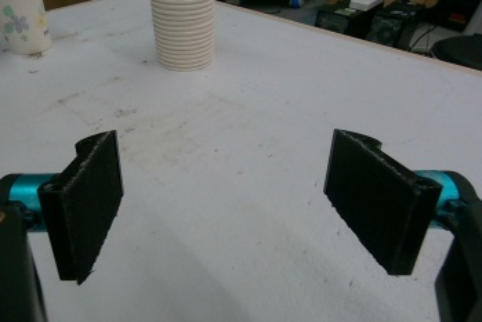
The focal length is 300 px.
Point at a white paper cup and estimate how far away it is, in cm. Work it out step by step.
Position in the image: (18, 15)
Edge pixels: (0, 29), (46, 19)
Size in the image = sqrt((46 - 0)**2 + (29 - 19)**2) = 47 px
Physical size ~ 5.9 cm
Distance from the camera = focal length * physical size / size in the image = 300 * 5.9 / 47 = 37.7 cm
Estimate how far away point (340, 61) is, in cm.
37.0
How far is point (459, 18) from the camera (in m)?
2.013
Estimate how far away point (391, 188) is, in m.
0.078
